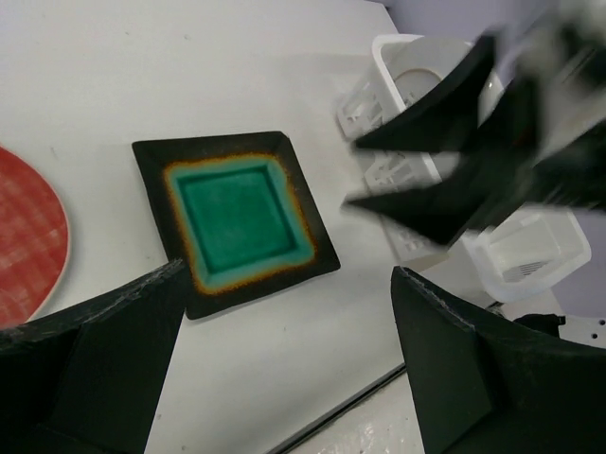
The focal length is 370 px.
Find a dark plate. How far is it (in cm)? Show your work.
Pixel: (234, 208)
Edge pixels: (211, 137), (265, 295)
Span in pixels = √((265 − 211)² + (295 − 137)²) = 167 px
Real span ≈ 20.4 cm
Depth = focal length × real span ÷ span in pixels = 370 × 20.4 ÷ 167 = 45.2 cm
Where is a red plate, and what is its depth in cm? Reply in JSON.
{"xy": [34, 236], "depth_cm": 34.4}
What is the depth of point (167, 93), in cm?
48.7
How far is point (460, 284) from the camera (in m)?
0.487
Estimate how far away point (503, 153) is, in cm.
18.5
